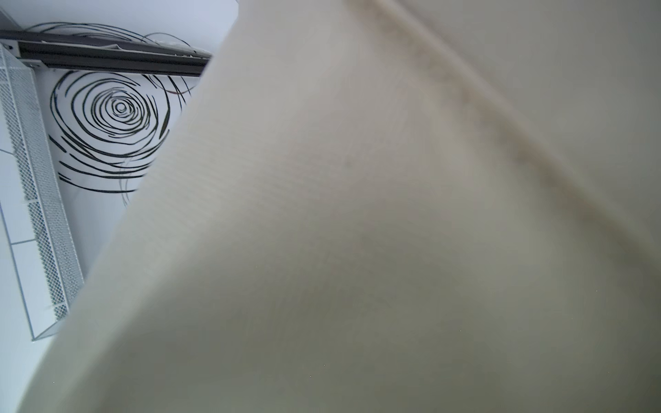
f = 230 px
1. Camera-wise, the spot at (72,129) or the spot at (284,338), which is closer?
The spot at (284,338)
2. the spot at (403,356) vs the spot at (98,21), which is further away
The spot at (98,21)
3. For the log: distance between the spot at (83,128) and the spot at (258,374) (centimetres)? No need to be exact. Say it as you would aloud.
Sixty-seven centimetres
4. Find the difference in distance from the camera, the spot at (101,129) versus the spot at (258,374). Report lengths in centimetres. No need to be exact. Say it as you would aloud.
Forty-three centimetres
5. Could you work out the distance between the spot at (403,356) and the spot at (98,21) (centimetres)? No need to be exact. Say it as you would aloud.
Seventy centimetres
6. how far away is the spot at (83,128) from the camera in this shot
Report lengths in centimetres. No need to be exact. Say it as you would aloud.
Forty-eight centimetres
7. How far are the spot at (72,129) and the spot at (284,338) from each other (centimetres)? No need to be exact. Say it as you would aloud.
Sixty-six centimetres
